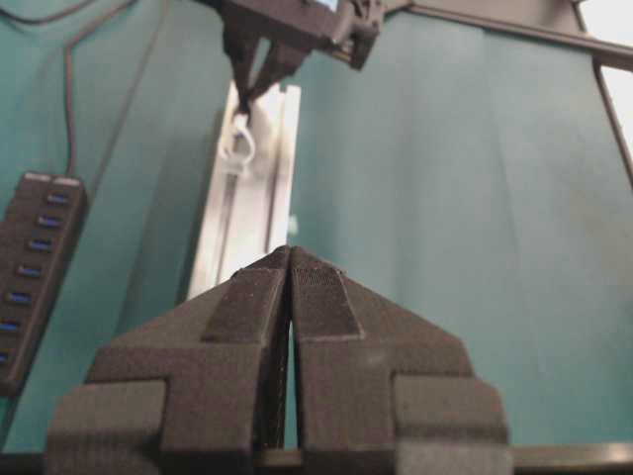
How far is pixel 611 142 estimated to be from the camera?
2.030ft

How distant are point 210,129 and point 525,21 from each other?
16.40 inches

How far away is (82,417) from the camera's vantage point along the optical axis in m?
0.075

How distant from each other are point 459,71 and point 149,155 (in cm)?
33.2

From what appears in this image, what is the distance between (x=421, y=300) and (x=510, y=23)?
1.335 feet

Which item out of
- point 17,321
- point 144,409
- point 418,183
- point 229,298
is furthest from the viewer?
point 418,183

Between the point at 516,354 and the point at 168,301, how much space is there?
24.7 cm

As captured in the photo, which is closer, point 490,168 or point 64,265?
point 64,265

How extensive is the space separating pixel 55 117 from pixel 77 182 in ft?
0.289

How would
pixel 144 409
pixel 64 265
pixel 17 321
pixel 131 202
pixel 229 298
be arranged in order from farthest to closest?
pixel 131 202, pixel 64 265, pixel 17 321, pixel 229 298, pixel 144 409

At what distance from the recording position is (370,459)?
71mm

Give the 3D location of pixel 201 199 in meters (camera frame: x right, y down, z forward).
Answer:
(-0.079, -0.027, 0.487)

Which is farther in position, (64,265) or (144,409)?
(64,265)

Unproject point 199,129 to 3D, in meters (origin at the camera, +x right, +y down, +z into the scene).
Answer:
(-0.088, -0.089, 0.533)

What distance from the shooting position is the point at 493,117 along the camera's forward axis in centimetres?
60.9

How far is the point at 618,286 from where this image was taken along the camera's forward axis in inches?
19.78

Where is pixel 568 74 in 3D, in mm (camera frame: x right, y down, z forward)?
(285, -172, 677)

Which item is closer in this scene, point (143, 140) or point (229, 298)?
point (229, 298)

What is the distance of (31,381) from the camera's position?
1.235 feet

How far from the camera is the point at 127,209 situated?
46.8 centimetres

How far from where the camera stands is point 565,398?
0.432m

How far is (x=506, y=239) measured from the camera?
513 millimetres

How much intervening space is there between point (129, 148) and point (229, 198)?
3.85 inches
